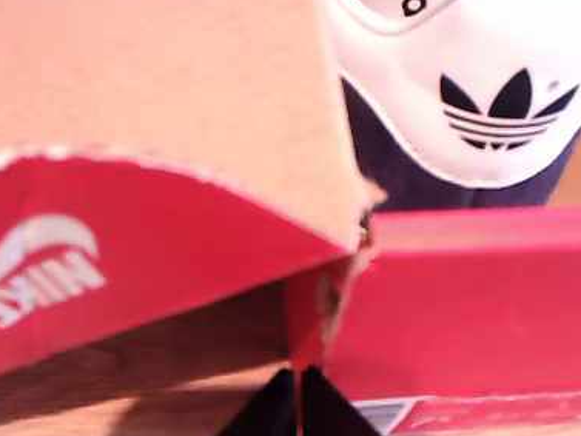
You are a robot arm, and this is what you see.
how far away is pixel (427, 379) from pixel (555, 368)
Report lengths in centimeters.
2.6 cm
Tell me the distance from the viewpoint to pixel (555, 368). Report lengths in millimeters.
141 mm
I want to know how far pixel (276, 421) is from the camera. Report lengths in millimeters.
105 mm
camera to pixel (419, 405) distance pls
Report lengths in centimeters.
15.7 cm
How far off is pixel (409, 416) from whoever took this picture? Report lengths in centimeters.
16.5 cm
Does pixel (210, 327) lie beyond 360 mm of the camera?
no
